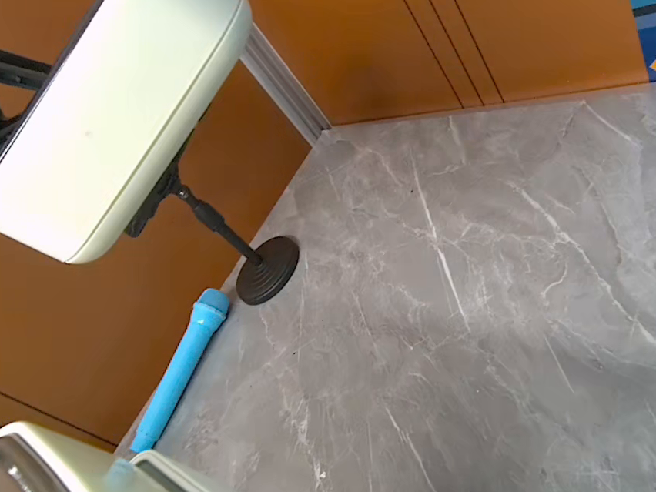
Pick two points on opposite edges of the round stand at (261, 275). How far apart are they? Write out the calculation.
True size ≈ 11.4 cm
Endpoints: (242, 301), (291, 239)
Size in pixels = √((291 − 242)² + (301 − 239)²) = 79 px
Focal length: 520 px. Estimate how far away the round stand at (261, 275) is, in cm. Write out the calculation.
Distance = focal length × true size / size in pixels = 520 × 11.4 / 79 = 75.0 cm
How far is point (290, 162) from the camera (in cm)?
99.4
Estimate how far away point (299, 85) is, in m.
0.956
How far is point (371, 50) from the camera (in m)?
0.801
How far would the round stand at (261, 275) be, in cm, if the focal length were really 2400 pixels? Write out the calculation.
Distance = focal length × true size / size in pixels = 2400 × 11.4 / 79 = 346.3 cm
